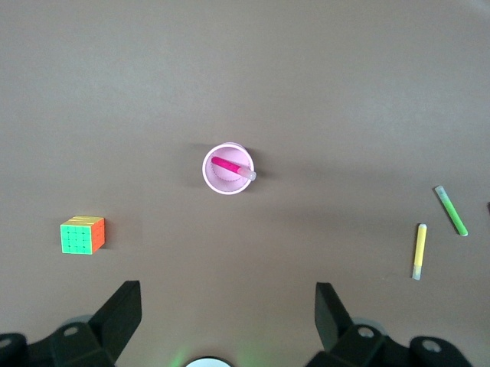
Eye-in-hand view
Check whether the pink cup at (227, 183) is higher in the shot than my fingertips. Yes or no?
Yes.

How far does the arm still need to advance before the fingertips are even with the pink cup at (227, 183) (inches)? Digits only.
17.4

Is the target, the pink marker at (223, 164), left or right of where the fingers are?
left

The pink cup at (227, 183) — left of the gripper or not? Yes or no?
Yes.

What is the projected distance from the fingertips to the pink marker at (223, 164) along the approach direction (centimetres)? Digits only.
41.3

